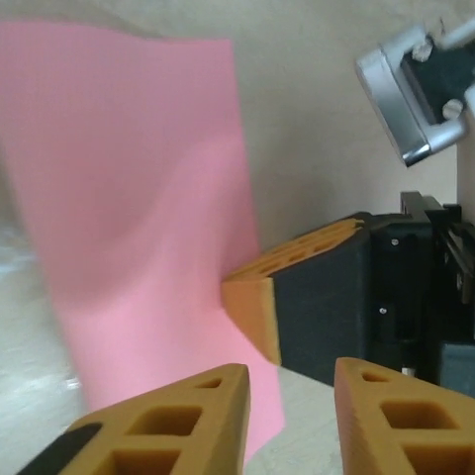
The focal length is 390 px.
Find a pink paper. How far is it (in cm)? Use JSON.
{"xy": [118, 133], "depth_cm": 13.1}
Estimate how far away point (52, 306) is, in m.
0.13
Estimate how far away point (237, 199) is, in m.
0.17
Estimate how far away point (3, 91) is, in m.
0.11
